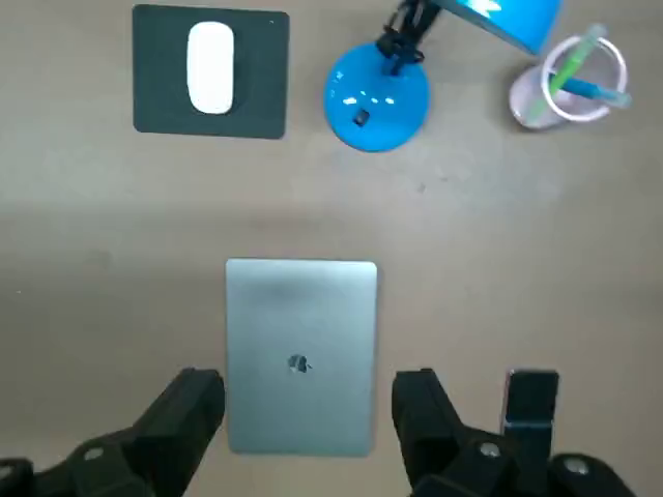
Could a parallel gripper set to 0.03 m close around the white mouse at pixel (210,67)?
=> No.
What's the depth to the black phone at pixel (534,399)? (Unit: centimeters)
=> 58.7
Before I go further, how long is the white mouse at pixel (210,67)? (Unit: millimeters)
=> 111
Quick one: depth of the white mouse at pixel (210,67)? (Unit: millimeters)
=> 506
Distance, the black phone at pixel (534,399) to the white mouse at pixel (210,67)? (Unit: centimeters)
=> 64.4
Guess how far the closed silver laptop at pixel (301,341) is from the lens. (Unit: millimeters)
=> 578
